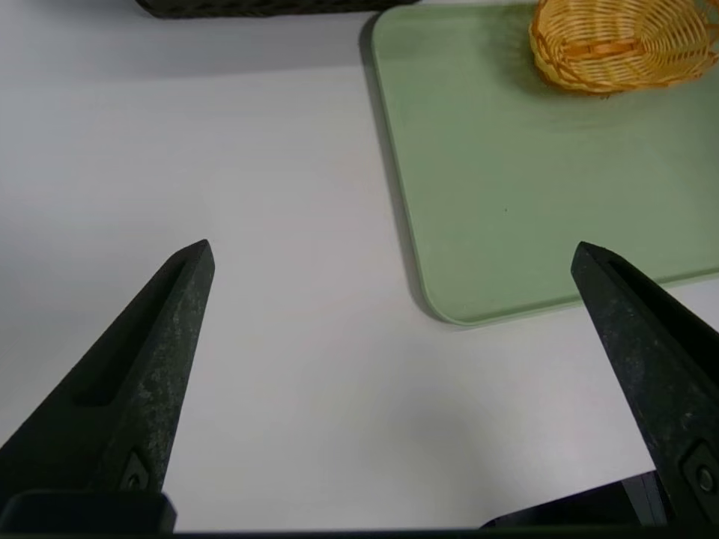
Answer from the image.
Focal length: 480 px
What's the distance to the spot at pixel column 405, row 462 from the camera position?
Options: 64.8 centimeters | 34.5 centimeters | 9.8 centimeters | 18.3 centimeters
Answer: 34.5 centimeters
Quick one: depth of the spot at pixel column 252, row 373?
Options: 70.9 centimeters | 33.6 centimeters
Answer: 33.6 centimeters
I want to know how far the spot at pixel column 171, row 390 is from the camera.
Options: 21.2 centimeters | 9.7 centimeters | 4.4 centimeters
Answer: 9.7 centimeters
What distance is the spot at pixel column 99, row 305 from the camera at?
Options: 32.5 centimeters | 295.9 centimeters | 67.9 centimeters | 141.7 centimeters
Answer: 32.5 centimeters
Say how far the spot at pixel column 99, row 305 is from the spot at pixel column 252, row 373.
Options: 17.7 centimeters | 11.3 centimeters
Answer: 11.3 centimeters
